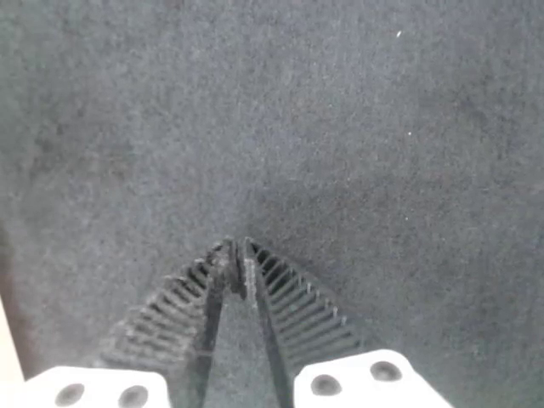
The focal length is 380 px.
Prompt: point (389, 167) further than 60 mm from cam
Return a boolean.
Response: true

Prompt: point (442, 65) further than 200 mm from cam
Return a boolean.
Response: false

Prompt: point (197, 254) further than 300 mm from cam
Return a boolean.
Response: false

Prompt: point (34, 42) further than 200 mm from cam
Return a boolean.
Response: false

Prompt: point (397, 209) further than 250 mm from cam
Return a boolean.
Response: false

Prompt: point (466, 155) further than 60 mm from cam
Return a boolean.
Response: true

